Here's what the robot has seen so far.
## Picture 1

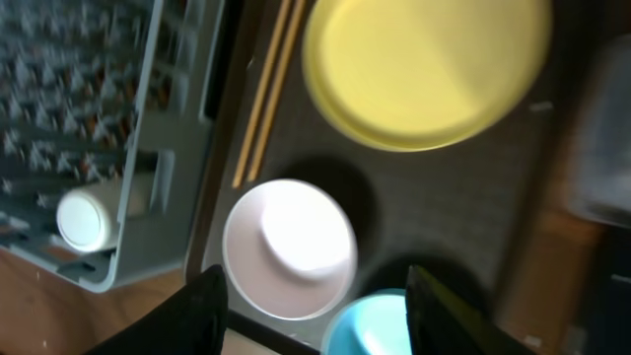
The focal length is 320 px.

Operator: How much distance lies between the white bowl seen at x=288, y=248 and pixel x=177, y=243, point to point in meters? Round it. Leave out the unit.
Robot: 0.12
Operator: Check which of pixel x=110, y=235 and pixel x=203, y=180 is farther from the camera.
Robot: pixel x=203, y=180
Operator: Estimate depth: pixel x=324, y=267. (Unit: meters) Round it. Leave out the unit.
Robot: 0.31
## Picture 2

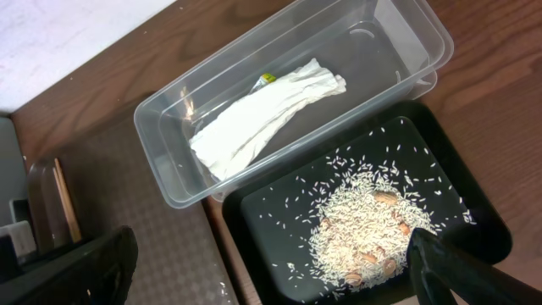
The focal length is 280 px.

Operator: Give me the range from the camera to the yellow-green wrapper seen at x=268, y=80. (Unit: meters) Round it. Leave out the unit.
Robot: 0.34
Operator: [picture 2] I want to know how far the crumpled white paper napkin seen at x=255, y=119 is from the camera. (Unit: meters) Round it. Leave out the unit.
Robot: 0.34
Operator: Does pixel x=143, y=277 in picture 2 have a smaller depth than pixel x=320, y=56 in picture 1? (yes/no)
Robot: No
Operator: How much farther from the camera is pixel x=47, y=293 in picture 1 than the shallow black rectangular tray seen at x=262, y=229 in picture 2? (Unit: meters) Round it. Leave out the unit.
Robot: 0.07
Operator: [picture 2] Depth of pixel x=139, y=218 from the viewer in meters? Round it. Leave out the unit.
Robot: 0.42
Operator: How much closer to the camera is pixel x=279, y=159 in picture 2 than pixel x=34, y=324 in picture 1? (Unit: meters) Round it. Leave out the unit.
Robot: 0.14
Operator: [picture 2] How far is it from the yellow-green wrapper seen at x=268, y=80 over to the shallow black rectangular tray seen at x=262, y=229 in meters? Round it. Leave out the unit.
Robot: 0.19
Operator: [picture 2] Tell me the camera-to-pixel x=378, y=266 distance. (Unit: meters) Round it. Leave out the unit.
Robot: 0.32
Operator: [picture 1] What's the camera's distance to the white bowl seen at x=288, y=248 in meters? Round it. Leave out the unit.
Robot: 0.32
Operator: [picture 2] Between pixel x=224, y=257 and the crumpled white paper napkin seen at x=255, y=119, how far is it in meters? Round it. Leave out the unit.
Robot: 0.19
